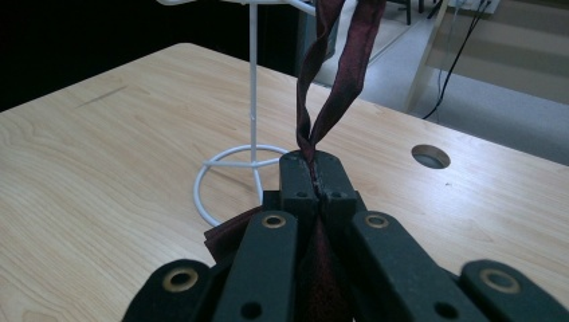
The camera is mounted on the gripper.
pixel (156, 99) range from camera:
46.1 centimeters
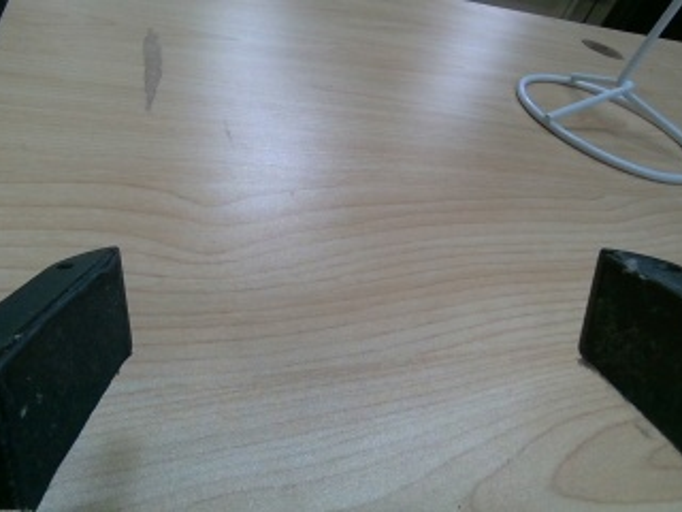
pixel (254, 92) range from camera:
24.1 centimeters
